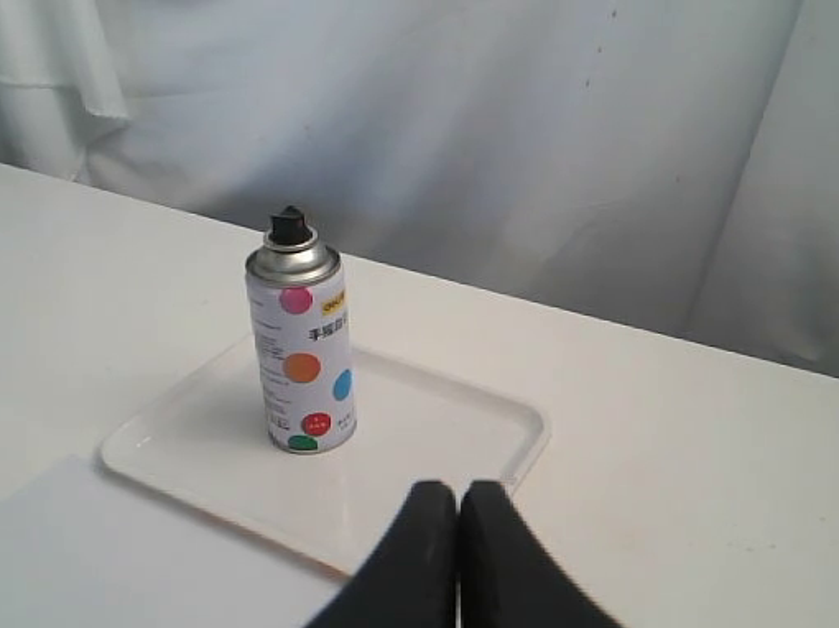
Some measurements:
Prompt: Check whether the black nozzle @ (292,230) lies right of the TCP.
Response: No.

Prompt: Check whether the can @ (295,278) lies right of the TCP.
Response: No.

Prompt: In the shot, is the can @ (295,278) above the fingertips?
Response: Yes.

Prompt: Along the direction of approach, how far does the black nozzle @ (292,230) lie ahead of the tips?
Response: 36.1 cm.

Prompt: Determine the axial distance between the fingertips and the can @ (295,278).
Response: 34.7 cm.

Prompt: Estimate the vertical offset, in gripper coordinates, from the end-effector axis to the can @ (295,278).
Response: Down 4.4 cm.

